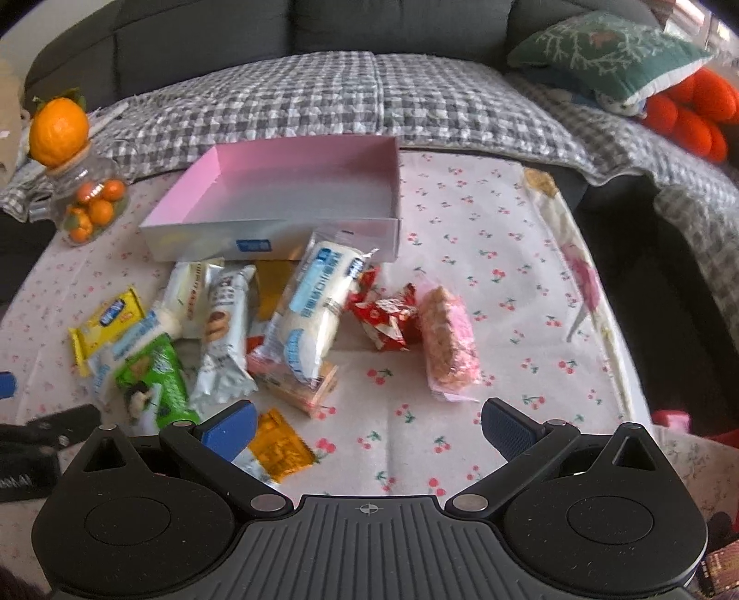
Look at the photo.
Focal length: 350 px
how big is the pink flowery snack packet at [452, 363] lengthwise
I need it in m. No need to be exact.
0.08 m
When you look at this picture and think about how far things are from the camera, which would you say is nearer, the pink flowery snack packet at [452, 363] or the cherry-print cloth?
the pink flowery snack packet
is the pink flowery snack packet at [452, 363] over 0.02 m wide
Return a boolean.
true
Which is nearest the camera out of the yellow cracker packet at [283, 455] and the pink box?
the yellow cracker packet
